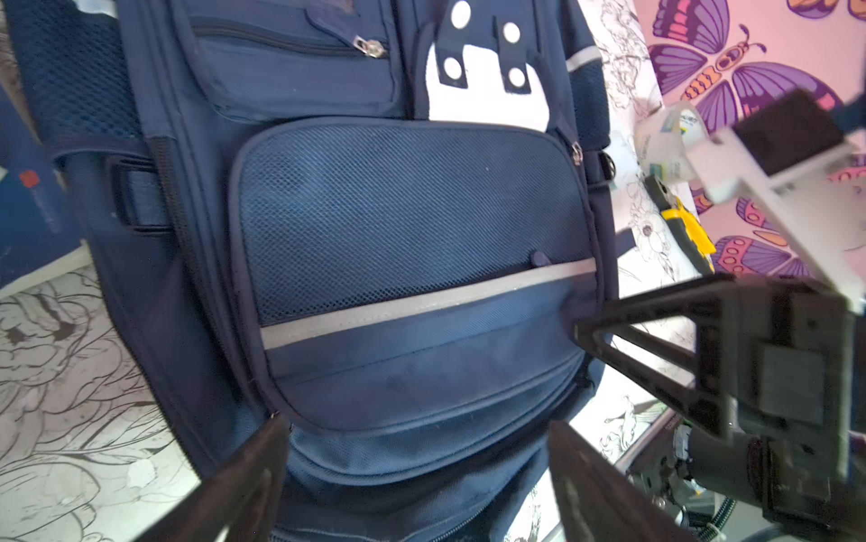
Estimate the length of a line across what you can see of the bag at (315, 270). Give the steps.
Real span ~ 30.7 cm
Edges: (98, 270), (615, 270)
Apparent span = 615 - 98 = 517 px
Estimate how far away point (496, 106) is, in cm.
21.6
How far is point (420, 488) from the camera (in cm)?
16.6
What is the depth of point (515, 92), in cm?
22.4
